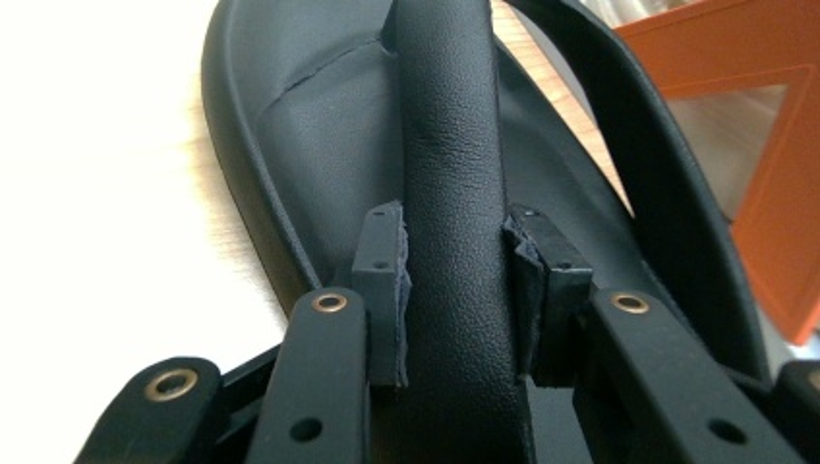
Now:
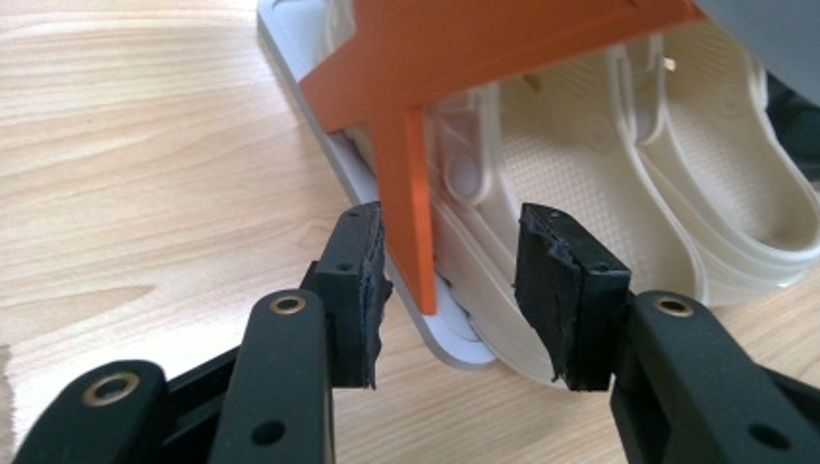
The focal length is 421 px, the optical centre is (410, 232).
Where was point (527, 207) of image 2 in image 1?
on the gripper
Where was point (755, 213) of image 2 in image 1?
out of view
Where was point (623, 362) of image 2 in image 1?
on the gripper
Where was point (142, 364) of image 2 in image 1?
on the gripper
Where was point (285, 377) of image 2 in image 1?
on the gripper
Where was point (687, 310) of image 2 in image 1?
on the gripper
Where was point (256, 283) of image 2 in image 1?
hidden
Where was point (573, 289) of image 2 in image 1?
on the gripper
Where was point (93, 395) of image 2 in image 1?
on the gripper
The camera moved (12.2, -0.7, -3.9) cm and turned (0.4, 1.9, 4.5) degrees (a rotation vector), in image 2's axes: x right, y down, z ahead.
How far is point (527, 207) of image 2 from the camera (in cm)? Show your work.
Match in image 1: it moves with the camera, so can't triangulate
Estimated depth ≈ 10.8 cm
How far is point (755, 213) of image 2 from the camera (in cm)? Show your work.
Match in image 1: out of view, so can't triangulate
Estimated depth ≈ 20.8 cm
